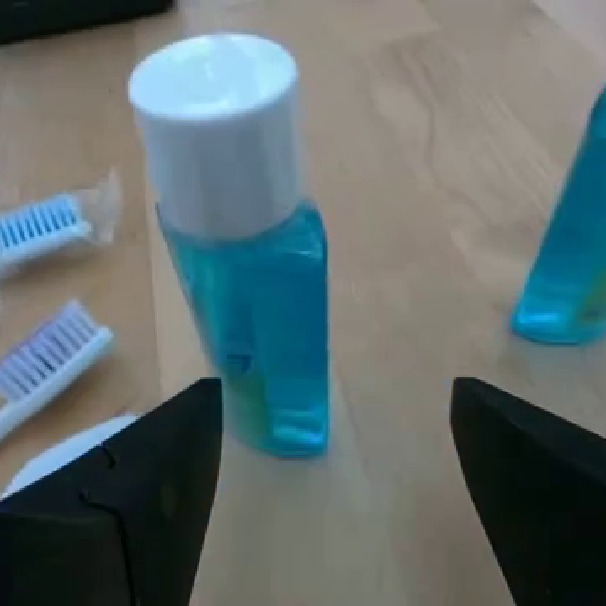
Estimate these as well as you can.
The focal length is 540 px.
1. After spinning the image half a turn, is the small blue bottle at column 211, row 90 on the right-hand side?
yes
2. Would the NumPy slice img[:, img.shape[1] // 2:] include the small blue bottle at column 211, row 90?
no
